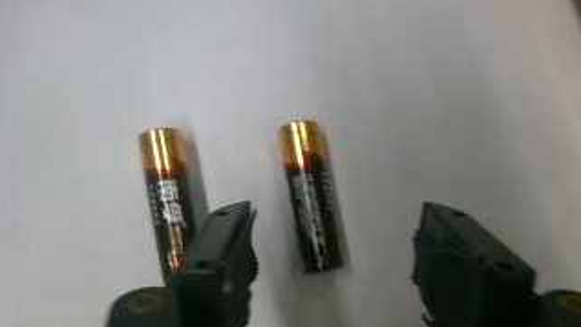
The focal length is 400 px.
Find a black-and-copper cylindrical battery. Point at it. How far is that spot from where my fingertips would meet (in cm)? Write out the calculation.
Where the fingertips would meet: at (326, 236), depth ≈ 11.2 cm
Black-and-copper cylindrical battery: at (300, 137), depth ≈ 13.2 cm
Ahead = object depth - fingertip depth = 13.2 - 11.2 = 2.0 cm
Right of the fingertips ≈ -0.7 cm
Down from the fingertips ≈ -3.2 cm
Total distance = √(ahead² + right² + down²) = √(2.0² + (-0.7)² + (-3.2)²) = 3.8 cm
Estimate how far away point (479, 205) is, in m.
0.142
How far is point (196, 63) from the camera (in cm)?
14.4
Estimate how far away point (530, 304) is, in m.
0.071
